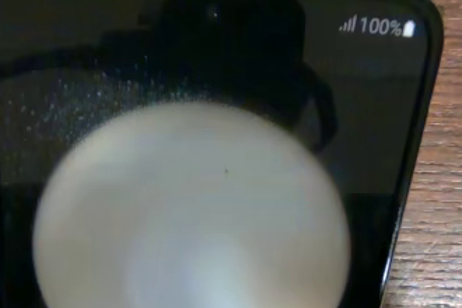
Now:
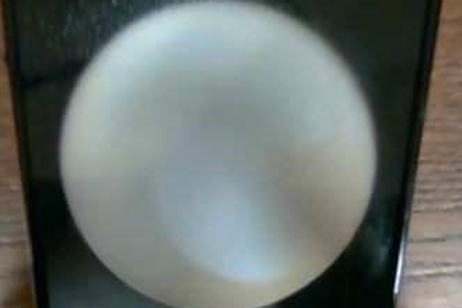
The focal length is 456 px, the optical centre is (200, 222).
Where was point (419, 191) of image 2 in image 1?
[401, 287]
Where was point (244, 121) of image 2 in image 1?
[238, 215]
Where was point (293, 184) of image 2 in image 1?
[281, 276]
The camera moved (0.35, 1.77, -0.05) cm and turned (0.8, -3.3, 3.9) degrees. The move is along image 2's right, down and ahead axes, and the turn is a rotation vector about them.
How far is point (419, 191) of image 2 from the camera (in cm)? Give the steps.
In image 1: (401, 287)
Lens distortion: small
With the camera's turn undone = (401, 287) rotated by (-0.8, 3.3, -3.9) degrees = (438, 280)
Shift in y = 280 - 191 = 89 px
Pixels from centre = 280 - 222 = 58 px
Depth = (focal length * move down - pixels from centre * move ahead) / shift = (456 * 1.77 - 58 * (-0.05)) / 89 = (807.12 - (-2.9)) / 89 = 810.02 / 89 = 9.1 cm
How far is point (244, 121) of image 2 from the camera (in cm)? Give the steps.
In image 1: (238, 215)
Lens distortion: small
With the camera's turn undone = (238, 215) rotated by (-0.8, 3.3, -3.9) degrees = (264, 218)
Shift in y = 218 - 121 = 97 px
Pixels from centre = 218 - 222 = -4 px
Depth = (focal length * move down - pixels from centre * move ahead) / shift = (456 * 1.77 - (-4) * (-0.05)) / 97 = (807.12 - 0.2) / 97 = 806.92 / 97 = 8.3 cm
